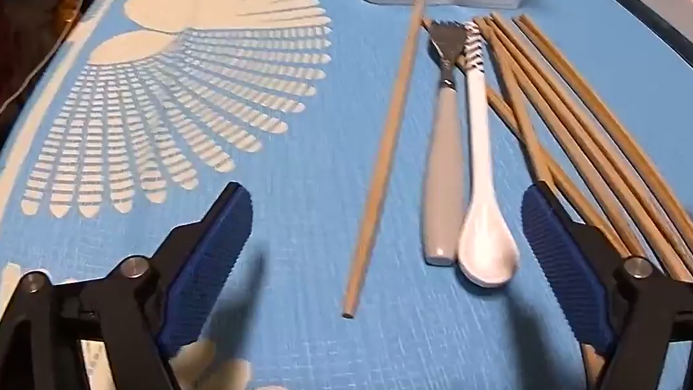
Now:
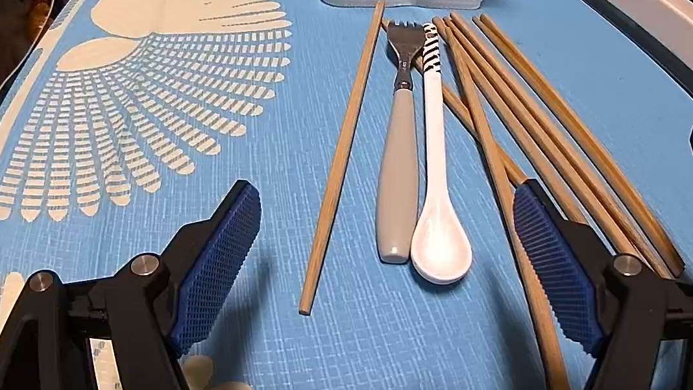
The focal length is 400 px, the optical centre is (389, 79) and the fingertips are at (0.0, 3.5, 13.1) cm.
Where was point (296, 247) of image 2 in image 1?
[339, 248]
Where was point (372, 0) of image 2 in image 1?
out of view
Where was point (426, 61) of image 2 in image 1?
[469, 61]
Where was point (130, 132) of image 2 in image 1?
[166, 127]
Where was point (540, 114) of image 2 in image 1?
[581, 116]
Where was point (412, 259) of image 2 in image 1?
[458, 261]
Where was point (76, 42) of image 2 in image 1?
[109, 35]
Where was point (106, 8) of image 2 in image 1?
[139, 2]
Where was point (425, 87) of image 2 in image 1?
[468, 87]
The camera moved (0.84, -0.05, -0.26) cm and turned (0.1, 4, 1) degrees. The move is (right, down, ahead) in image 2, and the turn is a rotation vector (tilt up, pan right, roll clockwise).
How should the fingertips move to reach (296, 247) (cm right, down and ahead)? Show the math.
Match in image 1: (339, 248)
Lens distortion: too large to triangulate
Estimated depth ≈ 14.0 cm
Right of the camera ≈ -3.5 cm
Down from the camera ≈ 6.4 cm
From the fingertips = (right, down, depth) - fingertips = (-3.5, 6.4, 14.0) - (0.0, 3.5, 13.1) = (-3.5, 2.9, 0.9) cm
If I closed now, would that point be between the fingertips? no
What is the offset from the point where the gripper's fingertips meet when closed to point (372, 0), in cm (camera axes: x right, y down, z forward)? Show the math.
Match in image 1: out of view, so can't triangulate
Estimated depth ≈ 31.0 cm
Right of the camera = (x - centre x) * depth / focal length = (372 - 389) * 31.0 / 400 = -1.3 cm
Down from the camera = (y - centre y) * depth / focal length = (0 - 79) * 31.0 / 400 = -6.1 cm
From the fingertips = (right, down, depth) - fingertips = (-1.3, -6.1, 31.0) - (0.0, 3.5, 13.1) = (-1.3, -9.6, 17.9) cm
If I closed now, would that point be between the fingertips? no
